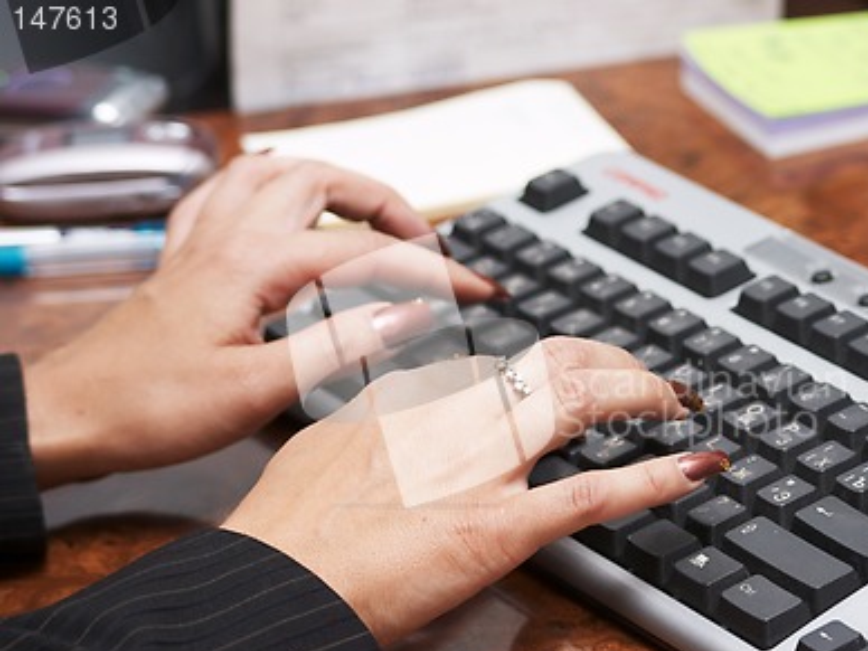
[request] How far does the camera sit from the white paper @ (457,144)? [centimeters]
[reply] 104.7 cm.
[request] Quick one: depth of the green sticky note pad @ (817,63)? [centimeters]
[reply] The camera is 108.8 cm from the green sticky note pad @ (817,63).
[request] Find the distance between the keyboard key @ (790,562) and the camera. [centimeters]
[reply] Its depth is about 74.6 cm.
